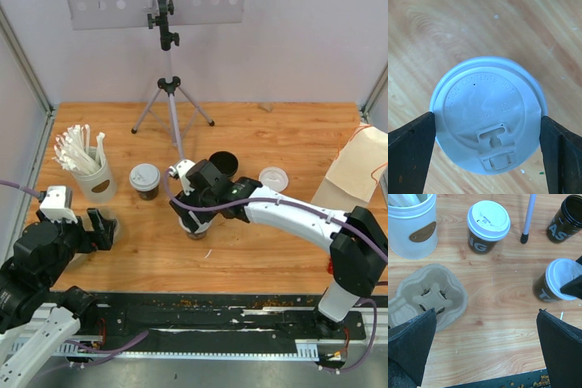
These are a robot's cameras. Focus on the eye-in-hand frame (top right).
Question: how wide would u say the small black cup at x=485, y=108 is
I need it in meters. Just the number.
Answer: 0.079

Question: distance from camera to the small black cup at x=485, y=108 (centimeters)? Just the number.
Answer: 14.3

